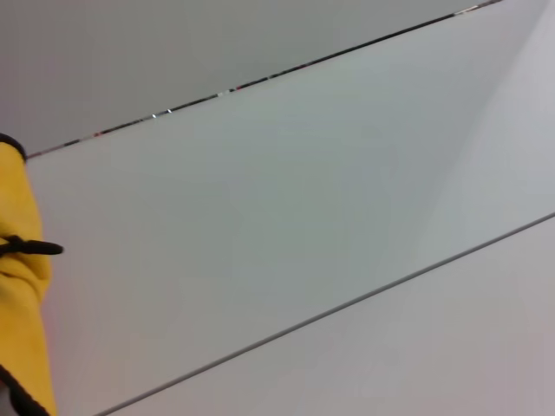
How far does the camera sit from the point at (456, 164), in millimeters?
622 millimeters
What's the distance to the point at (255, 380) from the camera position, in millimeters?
481 millimeters
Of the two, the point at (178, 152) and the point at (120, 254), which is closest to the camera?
The point at (120, 254)
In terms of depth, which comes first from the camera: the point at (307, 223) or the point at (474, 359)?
The point at (474, 359)
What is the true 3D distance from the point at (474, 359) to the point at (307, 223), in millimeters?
220 millimeters
